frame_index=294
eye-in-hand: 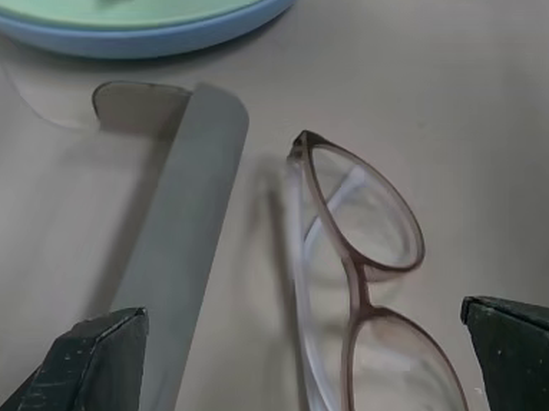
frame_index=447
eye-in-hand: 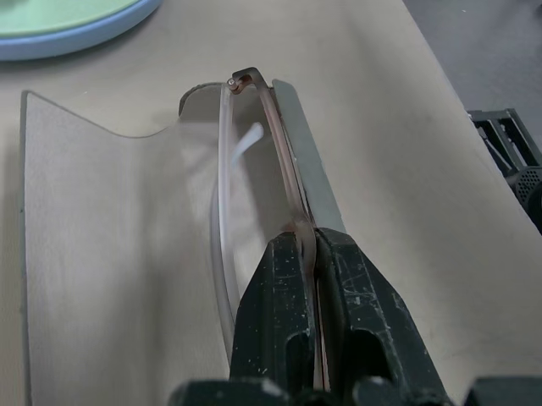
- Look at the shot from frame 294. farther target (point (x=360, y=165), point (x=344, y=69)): Point (x=344, y=69).
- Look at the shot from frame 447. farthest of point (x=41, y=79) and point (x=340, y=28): Point (x=340, y=28).
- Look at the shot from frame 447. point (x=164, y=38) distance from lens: 7.8 inches.
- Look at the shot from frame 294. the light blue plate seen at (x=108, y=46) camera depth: 8.3 inches.
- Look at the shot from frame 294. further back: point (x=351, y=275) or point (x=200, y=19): Point (x=200, y=19).
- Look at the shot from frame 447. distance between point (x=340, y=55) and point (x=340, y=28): 1.1 inches.
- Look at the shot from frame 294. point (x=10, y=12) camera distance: 8.2 inches.
